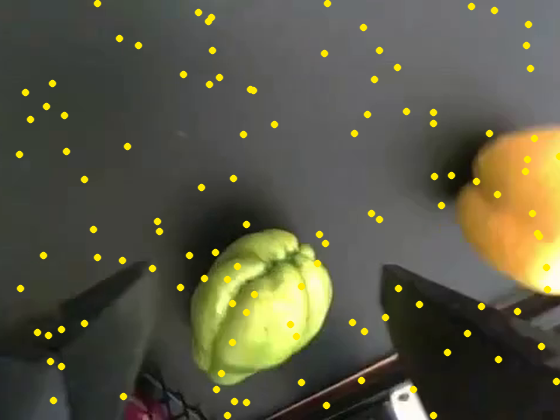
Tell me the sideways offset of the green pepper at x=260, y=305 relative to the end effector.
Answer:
Left by 0.002 m
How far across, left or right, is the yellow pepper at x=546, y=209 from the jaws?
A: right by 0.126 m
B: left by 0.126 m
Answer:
A
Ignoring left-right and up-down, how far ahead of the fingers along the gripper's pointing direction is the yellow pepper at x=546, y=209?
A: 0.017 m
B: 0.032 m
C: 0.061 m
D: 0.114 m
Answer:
C
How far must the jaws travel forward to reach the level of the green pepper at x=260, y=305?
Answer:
0.026 m
